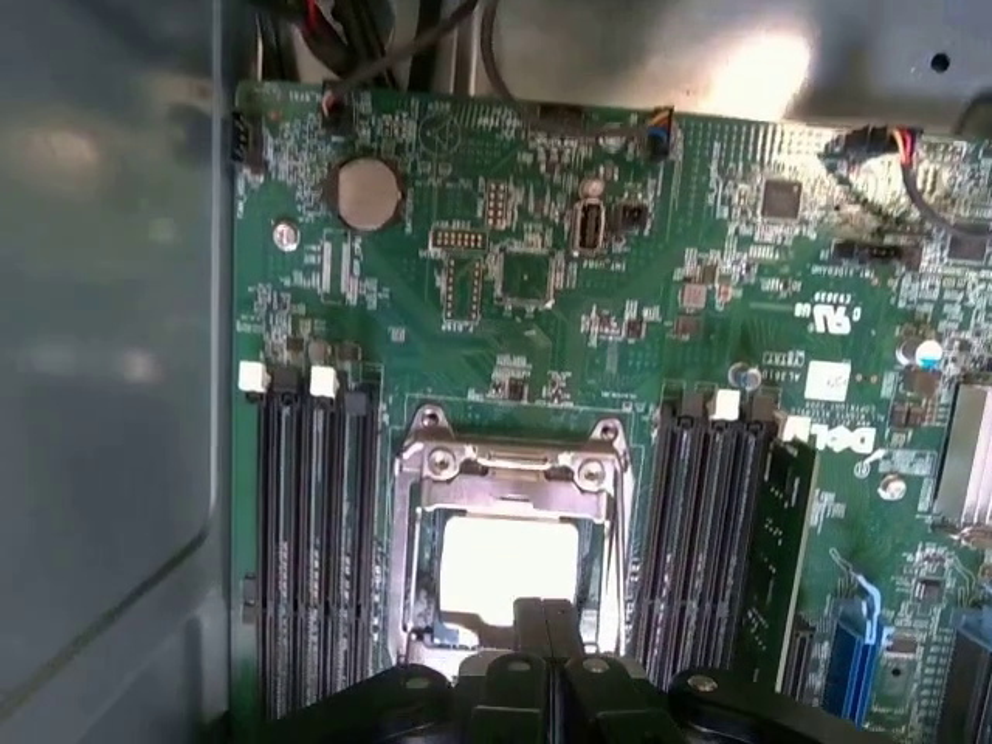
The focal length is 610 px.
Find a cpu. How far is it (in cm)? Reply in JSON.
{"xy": [499, 561], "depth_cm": 19.3}
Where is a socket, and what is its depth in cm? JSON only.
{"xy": [436, 464], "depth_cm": 19.0}
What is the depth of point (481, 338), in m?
0.190
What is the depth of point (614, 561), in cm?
19.8
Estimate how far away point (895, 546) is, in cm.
20.0
